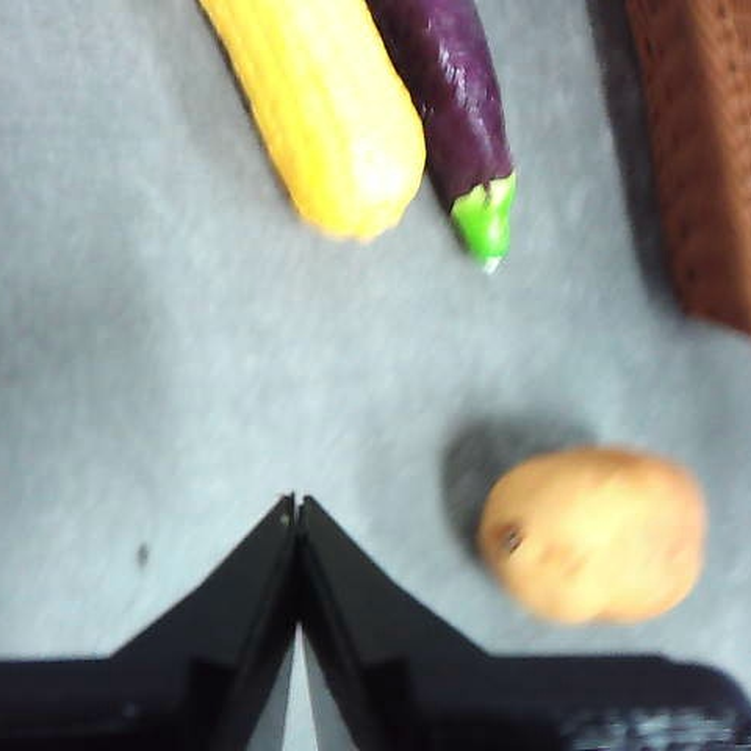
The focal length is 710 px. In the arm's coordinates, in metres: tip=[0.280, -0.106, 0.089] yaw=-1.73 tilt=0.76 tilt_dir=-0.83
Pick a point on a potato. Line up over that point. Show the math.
Potato: at (593, 532)
Spot straight below the gripper: (156, 523)
Error right in the picture ≈ 0.122 m
Error up in the picture ≈ -0.004 m
Picture right, in the arm's axes = (cos(yaw), sin(yaw)) = (cos(-1.73), sin(-1.73)) = (-0.159, -0.987)
Picture up, in the arm's axes = (-sin(yaw), cos(yaw)) = (0.987, -0.159)
Move = error right * picture right + error up * picture up = 0.122 * (-0.159, -0.987) + (-0.004) * (0.987, -0.159) = (-0.023, -0.120) m
Goal = tip + move = (0.280, -0.106) + (-0.023, -0.120) = (0.257, -0.226) m
Distance to move = sqrt((-0.023)^2 + (-0.120)^2) = 0.122 m
Lined up already (within 0.02 m)? 0.122 >= 0.02, so no
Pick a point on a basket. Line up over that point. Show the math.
Basket: at (715, 157)
Spot straight below the gripper: (156, 523)
Error right in the picture ≈ 0.230 m
Error up in the picture ≈ 0.153 m
Picture right, in the arm's axes = (cos(yaw), sin(yaw)) = (cos(-1.73), sin(-1.73)) = (-0.159, -0.987)
Picture up, in the arm's axes = (-sin(yaw), cos(yaw)) = (0.987, -0.159)
Move = error right * picture right + error up * picture up = 0.230 * (-0.159, -0.987) + 0.153 * (0.987, -0.159) = (0.114, -0.251) m
Goal = tip + move = (0.280, -0.106) + (0.114, -0.251) = (0.394, -0.357) m
Distance to move = sqrt(0.114^2 + (-0.251)^2) = 0.276 m
Lined up already (within 0.02 m)? 0.276 >= 0.02, so no
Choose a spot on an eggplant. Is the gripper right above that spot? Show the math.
Eggplant: at (449, 94)
Spot straight below the gripper: (156, 523)
Error right in the picture ≈ 0.087 m
Error up in the picture ≈ 0.143 m
Picture right, in the arm's axes = (cos(yaw), sin(yaw)) = (cos(-1.73), sin(-1.73)) = (-0.159, -0.987)
Picture up, in the arm's axes = (-sin(yaw), cos(yaw)) = (0.987, -0.159)
Move = error right * picture right + error up * picture up = 0.087 * (-0.159, -0.987) + 0.143 * (0.987, -0.159) = (0.127, -0.109) m
Goal = tip + move = (0.280, -0.106) + (0.127, -0.109) = (0.407, -0.215) m
Distance to move = sqrt(0.127^2 + (-0.109)^2) = 0.167 m
Lined up (within 0.02 m)? 0.167 >= 0.02, so no
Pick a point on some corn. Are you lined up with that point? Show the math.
Corn: at (316, 110)
Spot straight below the gripper: (156, 523)
Error right in the picture ≈ 0.032 m
Error up in the picture ≈ 0.119 m
Picture right, in the arm's axes = (cos(yaw), sin(yaw)) = (cos(-1.73), sin(-1.73)) = (-0.159, -0.987)
Picture up, in the arm's axes = (-sin(yaw), cos(yaw)) = (0.987, -0.159)
Move = error right * picture right + error up * picture up = 0.032 * (-0.159, -0.987) + 0.119 * (0.987, -0.159) = (0.112, -0.051) m
Goal = tip + move = (0.280, -0.106) + (0.112, -0.051) = (0.392, -0.157) m
Distance to move = sqrt(0.112^2 + (-0.051)^2) = 0.123 m
Lined up (within 0.02 m)? 0.123 >= 0.02, so no
